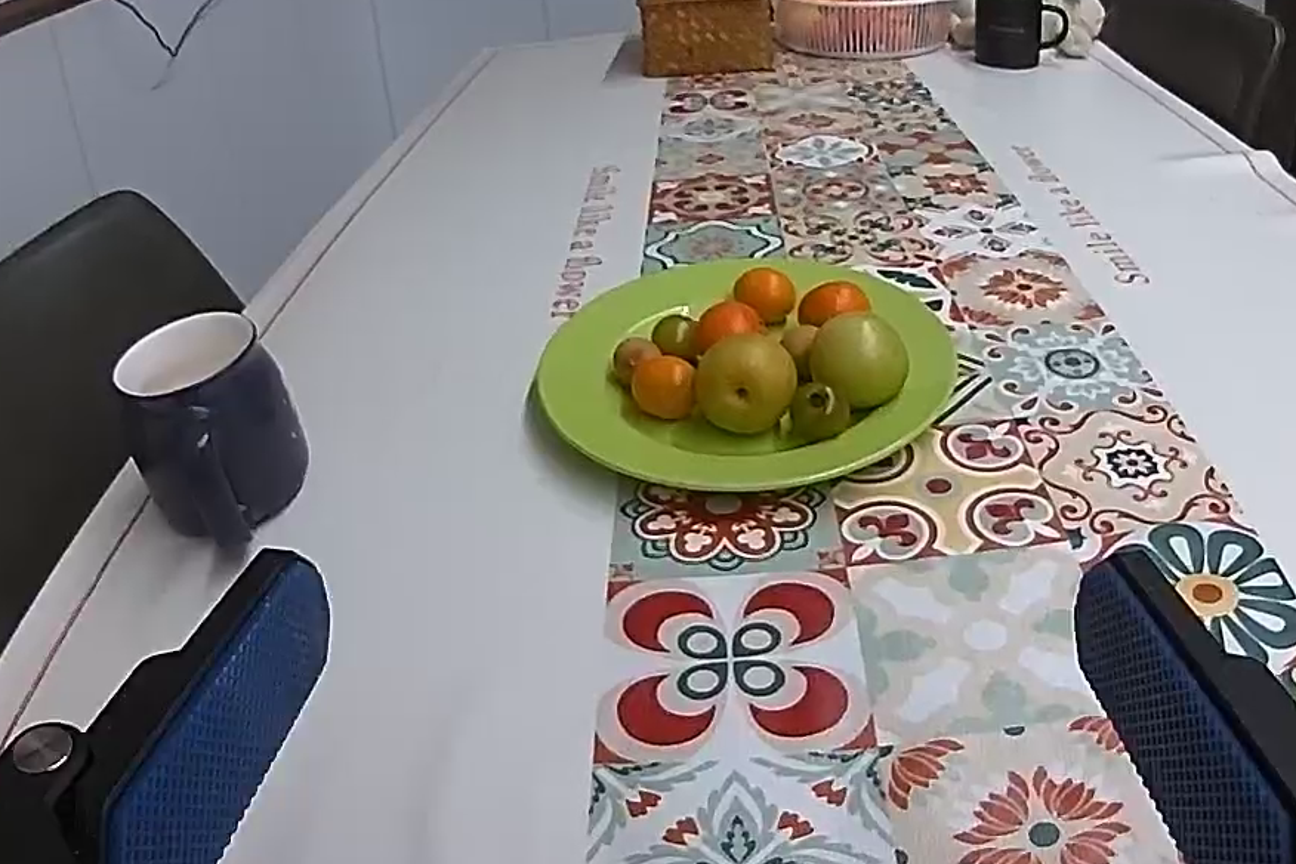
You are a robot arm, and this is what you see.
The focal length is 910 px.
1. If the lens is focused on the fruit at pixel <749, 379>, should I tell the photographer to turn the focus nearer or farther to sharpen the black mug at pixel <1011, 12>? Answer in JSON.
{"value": "farther"}
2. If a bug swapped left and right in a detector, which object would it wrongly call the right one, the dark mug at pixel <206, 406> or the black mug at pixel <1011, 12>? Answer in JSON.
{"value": "the dark mug"}
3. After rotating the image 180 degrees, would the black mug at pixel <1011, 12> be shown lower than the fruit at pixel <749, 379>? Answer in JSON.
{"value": "yes"}
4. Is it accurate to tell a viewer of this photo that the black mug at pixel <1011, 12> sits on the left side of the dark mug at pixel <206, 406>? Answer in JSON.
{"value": "no"}
